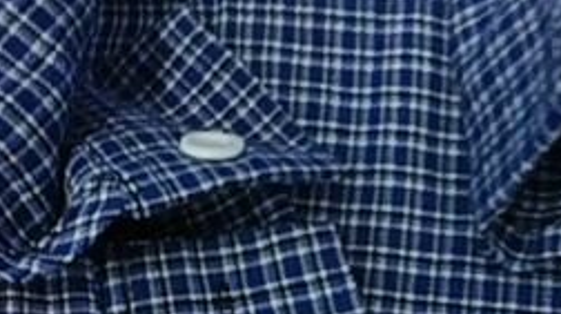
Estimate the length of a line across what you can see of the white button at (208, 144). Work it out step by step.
True span ≈ 1.4 cm
Endpoints: (181, 144), (243, 144)
Apparent span = 243 − 181 = 62 px
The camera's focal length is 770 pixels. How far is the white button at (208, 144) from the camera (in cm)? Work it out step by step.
Distance from the camera = focal length × true span / apparent span = 770 × 1.4 / 62 = 17.4 cm
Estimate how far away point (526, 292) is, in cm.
15.5
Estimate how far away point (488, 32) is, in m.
0.148
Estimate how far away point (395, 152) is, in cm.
16.5
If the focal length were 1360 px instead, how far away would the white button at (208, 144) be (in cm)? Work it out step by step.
Distance from the camera = focal length × true span / apparent span = 1360 × 1.4 / 62 = 30.7 cm
